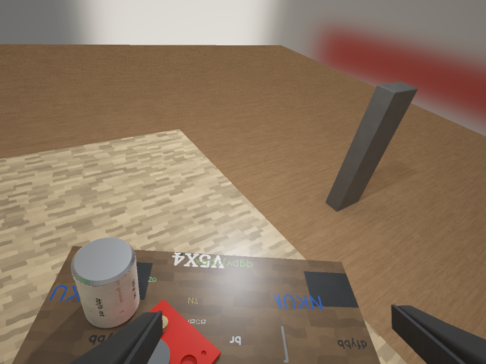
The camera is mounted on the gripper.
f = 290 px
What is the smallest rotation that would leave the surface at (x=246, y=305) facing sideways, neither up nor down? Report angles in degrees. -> 90°
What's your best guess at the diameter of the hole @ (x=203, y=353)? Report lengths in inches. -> 0.3 inches
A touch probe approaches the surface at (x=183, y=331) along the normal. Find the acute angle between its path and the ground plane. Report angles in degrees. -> 90°
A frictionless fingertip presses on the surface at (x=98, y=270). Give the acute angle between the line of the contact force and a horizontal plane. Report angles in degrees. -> 90°
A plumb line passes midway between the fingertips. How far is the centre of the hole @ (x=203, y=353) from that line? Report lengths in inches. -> 4.7 inches
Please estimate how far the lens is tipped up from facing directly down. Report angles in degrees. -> 53°
